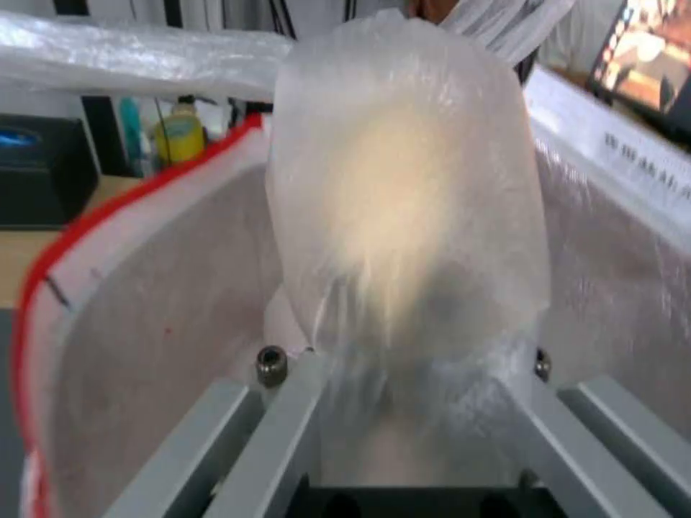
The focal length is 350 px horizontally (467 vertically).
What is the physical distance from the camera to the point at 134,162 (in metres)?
0.853

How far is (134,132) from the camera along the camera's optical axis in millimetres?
866

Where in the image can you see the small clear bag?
(403, 208)

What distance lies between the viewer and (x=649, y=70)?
1005 millimetres

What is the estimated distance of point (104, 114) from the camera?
0.749m

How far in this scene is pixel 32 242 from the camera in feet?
1.832

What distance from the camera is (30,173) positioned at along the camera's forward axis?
52.5 cm

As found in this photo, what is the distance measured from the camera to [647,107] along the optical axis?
102.3 cm

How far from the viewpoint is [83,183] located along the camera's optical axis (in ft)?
1.997

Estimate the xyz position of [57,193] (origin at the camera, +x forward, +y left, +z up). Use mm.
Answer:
(546, 453, 75)
